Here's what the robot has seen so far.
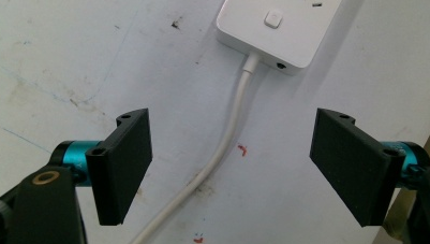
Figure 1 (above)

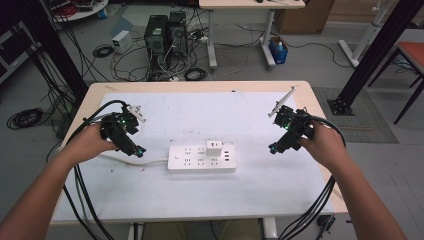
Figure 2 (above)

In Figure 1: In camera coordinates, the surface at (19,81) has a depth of 9.1 inches.
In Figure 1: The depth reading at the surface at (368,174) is 3.0 inches.
